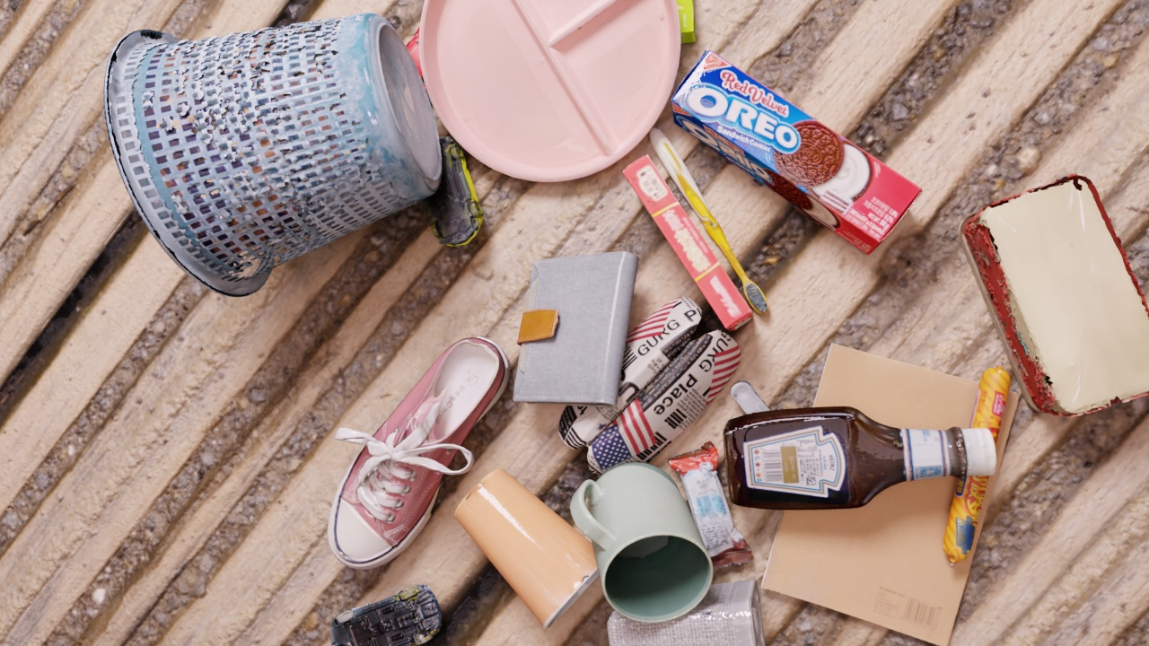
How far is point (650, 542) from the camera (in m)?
0.600
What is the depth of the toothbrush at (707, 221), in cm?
70.4
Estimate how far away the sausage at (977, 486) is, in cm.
64.0
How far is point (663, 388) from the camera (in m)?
0.659
